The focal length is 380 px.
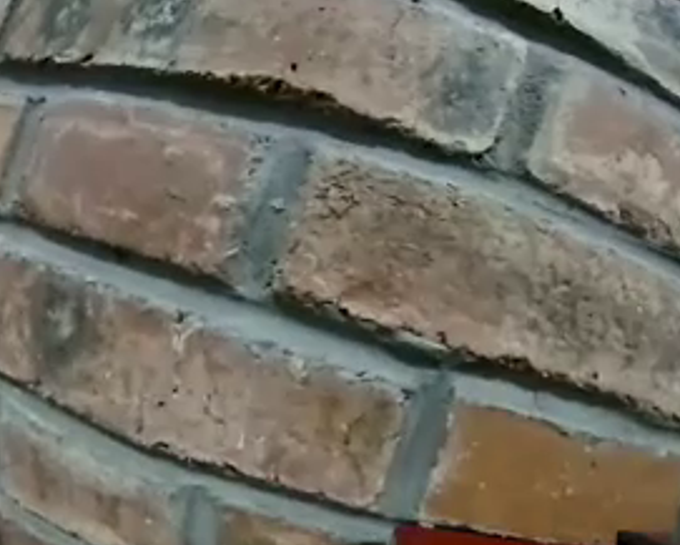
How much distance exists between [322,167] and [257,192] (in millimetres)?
21

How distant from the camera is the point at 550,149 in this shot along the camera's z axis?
10.5cm

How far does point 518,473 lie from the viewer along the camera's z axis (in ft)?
0.329

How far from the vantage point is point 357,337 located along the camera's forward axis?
4.46 inches

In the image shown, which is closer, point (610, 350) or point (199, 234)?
point (610, 350)

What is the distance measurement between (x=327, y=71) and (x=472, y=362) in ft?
0.330

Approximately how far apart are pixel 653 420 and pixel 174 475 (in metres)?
0.168

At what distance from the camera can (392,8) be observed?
4.70 inches

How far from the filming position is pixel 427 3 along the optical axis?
0.385 ft

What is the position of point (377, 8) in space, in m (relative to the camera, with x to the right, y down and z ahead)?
(0.006, -0.086, 0.120)

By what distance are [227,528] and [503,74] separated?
0.575 ft

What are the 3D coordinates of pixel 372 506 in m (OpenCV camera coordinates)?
(0.006, 0.074, 0.110)

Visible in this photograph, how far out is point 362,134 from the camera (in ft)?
0.384

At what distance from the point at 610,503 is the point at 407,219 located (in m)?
0.121

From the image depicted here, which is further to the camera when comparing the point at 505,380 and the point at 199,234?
the point at 199,234

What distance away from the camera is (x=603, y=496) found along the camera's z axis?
9.3 centimetres

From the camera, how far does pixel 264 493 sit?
0.387 feet

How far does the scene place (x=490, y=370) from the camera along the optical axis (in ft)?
0.343

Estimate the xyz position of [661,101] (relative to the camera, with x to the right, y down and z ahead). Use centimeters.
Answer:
(10.3, -6.8, 9.9)

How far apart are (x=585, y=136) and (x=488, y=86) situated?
3.5 centimetres
